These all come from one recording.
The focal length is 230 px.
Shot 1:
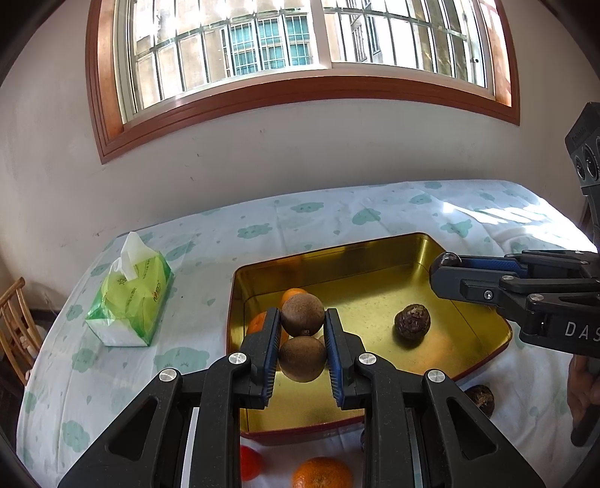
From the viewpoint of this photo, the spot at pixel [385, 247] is 10.4 inches away.
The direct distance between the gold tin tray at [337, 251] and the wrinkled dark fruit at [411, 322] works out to 4.4 inches.
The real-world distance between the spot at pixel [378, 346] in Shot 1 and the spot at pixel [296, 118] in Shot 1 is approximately 22.0 inches.
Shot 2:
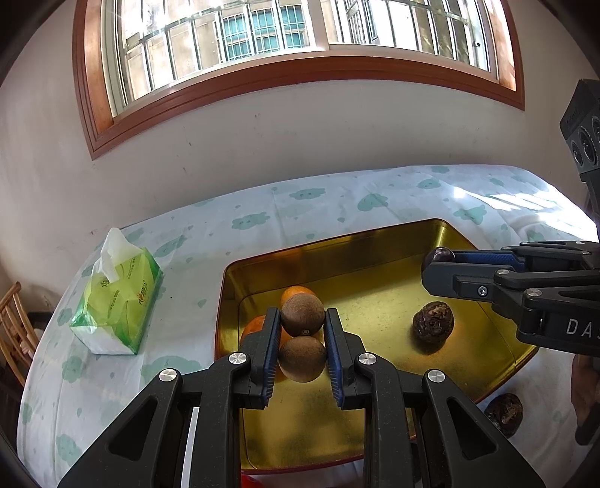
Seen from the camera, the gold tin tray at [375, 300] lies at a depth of 8.4 inches.
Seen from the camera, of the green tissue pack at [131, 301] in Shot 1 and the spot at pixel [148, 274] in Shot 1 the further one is the spot at pixel [148, 274] in Shot 1.
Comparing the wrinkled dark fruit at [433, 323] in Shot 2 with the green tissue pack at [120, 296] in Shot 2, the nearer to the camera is the wrinkled dark fruit.
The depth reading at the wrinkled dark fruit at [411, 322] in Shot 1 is 7.6 inches.
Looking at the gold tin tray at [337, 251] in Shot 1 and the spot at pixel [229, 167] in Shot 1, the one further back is the spot at pixel [229, 167] in Shot 1.
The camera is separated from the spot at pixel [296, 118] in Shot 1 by 20.9 inches.
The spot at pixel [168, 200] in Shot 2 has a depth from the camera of 23.7 inches.
